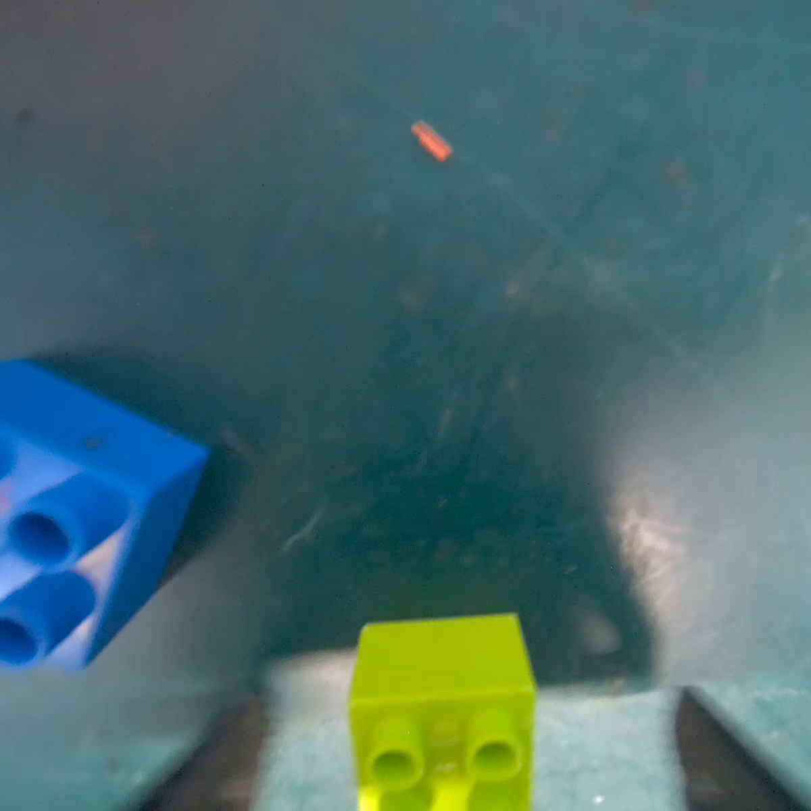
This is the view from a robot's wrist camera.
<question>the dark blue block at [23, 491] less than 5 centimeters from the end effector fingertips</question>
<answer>No</answer>
